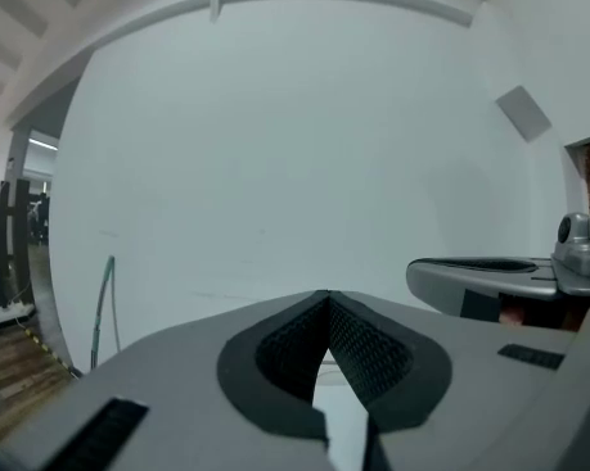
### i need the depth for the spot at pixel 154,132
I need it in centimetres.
55.3cm

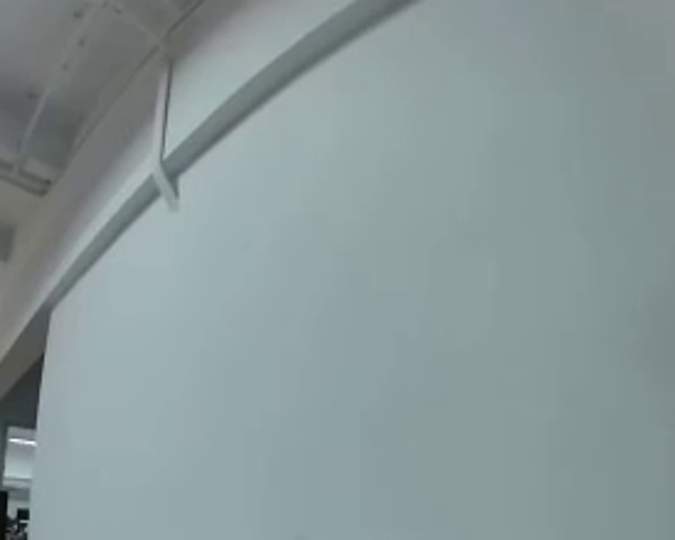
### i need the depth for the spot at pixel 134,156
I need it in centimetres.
124.8cm

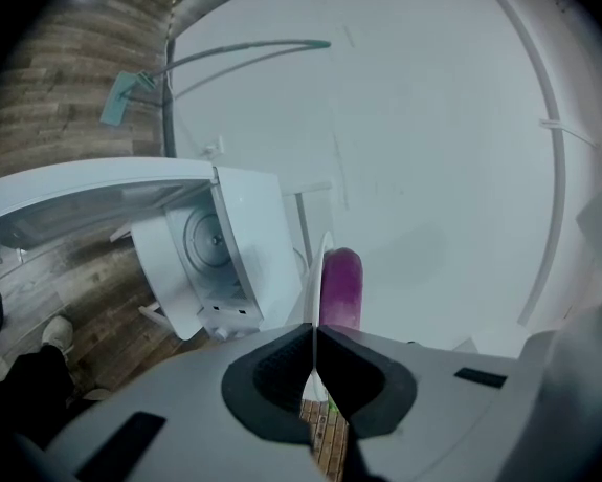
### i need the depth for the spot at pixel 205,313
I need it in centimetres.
40.2cm

